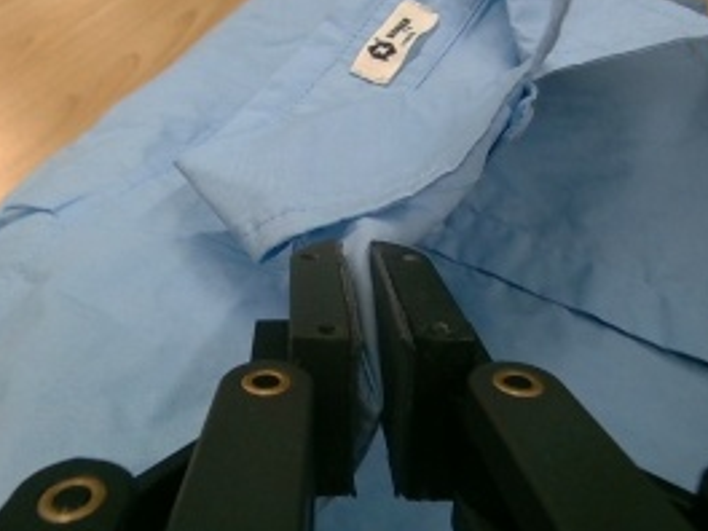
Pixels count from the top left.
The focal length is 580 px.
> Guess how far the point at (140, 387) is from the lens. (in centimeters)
18.3
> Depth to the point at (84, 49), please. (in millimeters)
307
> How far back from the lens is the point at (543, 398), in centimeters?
6.9
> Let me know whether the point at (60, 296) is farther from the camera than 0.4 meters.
Nope
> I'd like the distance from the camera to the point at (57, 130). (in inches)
10.6
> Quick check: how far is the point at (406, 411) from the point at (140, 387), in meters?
0.130
